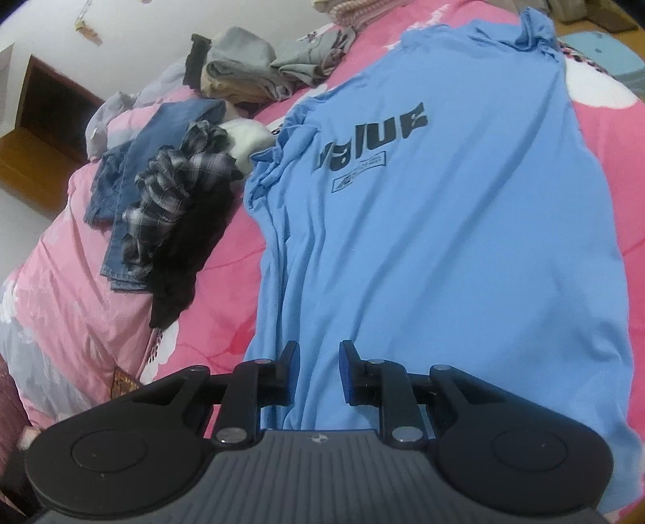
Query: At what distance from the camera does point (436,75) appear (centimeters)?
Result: approx. 26.4 cm
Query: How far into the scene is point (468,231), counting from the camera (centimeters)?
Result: approx. 18.6 cm
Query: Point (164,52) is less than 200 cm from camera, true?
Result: yes
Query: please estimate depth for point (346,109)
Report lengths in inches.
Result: approx. 14.3 in
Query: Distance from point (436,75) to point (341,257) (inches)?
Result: approx. 9.3 in
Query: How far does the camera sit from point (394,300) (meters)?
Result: approx. 0.205 m
